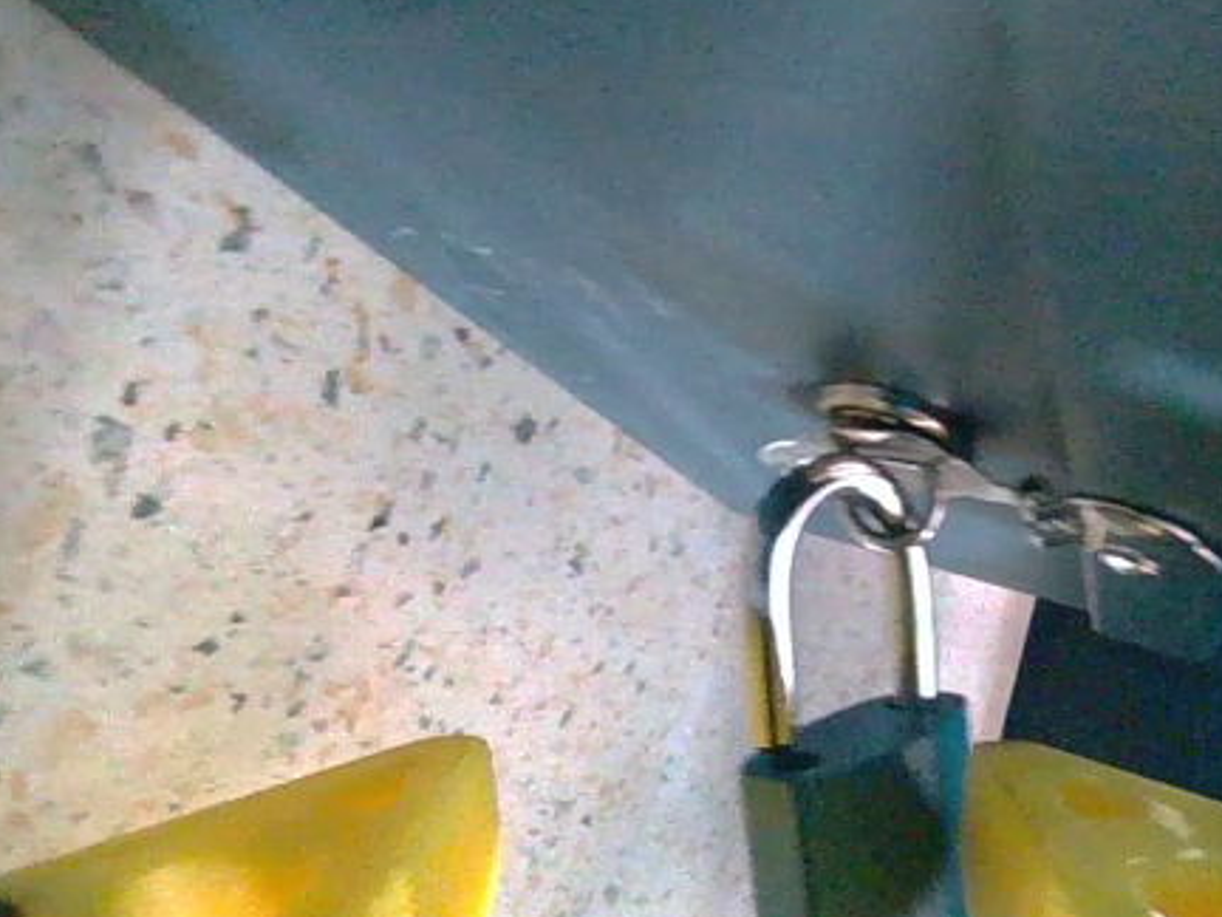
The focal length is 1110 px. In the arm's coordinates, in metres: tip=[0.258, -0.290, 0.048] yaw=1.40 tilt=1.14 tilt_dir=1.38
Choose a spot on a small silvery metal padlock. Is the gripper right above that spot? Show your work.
Small silvery metal padlock: pixel (855, 796)
Going straight down, the gripper lands at: (727, 796)
Error right in the picture ≈ 0.003 m
Error up in the picture ≈ 0.001 m
Picture right, in the arm's axes = (cos(yaw), sin(yaw)) = (cos(1.40), sin(1.40)) = (0.170, 0.985)
Picture up, in the arm's axes = (-sin(yaw), cos(yaw)) = (-0.985, 0.170)
Move = error right × picture right + error up × picture up = 0.003 × (0.170, 0.985) + 0.001 × (-0.985, 0.170) = (0.000, 0.003) m
Target = tip + move = (0.258, -0.290) + (0.000, 0.003) = (0.258, -0.287) m
Length of the move = √(0.000² + 0.003²) = 0.003 m
Lined up (within 0.02 m)? 0.003 < 0.02, so yes
